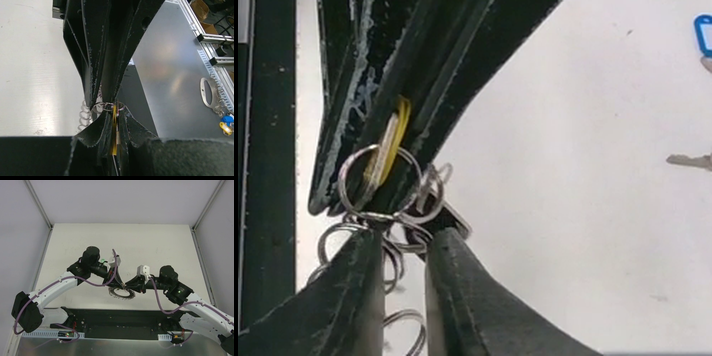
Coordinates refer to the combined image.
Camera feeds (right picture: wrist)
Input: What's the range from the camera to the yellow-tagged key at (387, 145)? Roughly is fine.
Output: 6 inches
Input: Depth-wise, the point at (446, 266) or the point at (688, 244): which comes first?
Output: the point at (446, 266)
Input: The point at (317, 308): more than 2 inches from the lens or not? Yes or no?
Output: yes
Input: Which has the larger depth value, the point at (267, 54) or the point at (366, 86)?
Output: the point at (267, 54)
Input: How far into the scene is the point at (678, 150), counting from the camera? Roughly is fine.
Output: 18 inches
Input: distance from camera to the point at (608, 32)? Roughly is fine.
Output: 20 inches
